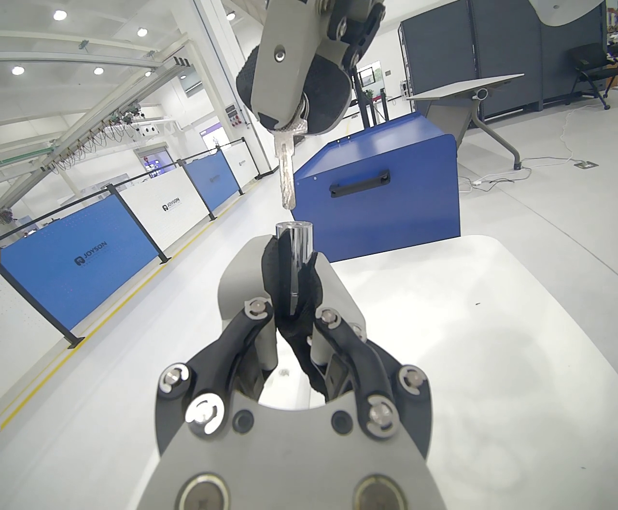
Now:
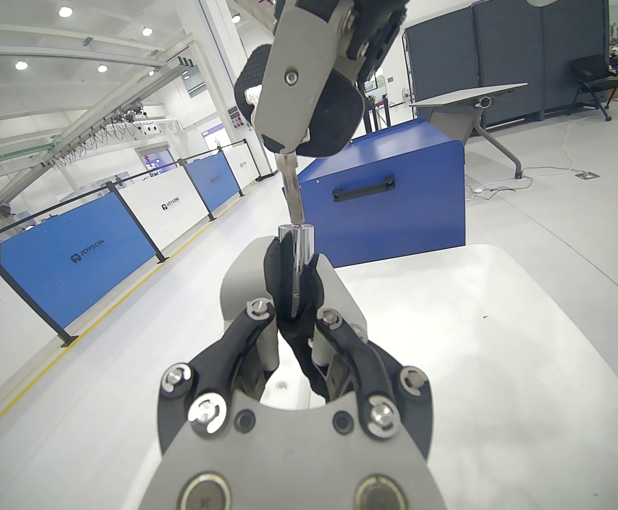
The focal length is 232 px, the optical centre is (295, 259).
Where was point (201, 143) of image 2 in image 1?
[199, 142]
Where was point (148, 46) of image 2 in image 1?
[144, 47]
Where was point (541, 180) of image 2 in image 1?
[540, 170]
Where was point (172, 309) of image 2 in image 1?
[176, 309]
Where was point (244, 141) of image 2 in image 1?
[242, 139]
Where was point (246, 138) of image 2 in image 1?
[245, 136]
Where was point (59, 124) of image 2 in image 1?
[57, 128]
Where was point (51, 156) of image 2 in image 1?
[51, 160]
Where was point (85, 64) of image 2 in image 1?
[81, 67]
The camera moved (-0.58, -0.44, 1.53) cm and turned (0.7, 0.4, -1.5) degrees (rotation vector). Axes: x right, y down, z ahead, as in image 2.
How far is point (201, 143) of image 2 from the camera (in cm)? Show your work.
Same point in image 1: (199, 142)
Lens distortion: small
Without the rotation = (199, 142) rotated by (-0.7, -0.4, 1.5) degrees = (201, 143)
Shift in x = 201 - 201 = 0 px, too small to triangulate
Depth by eye: about 608.6 cm
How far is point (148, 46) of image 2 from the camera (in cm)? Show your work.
Same point in image 1: (144, 47)
Lens distortion: too large to triangulate
Depth by eye: about 431.4 cm
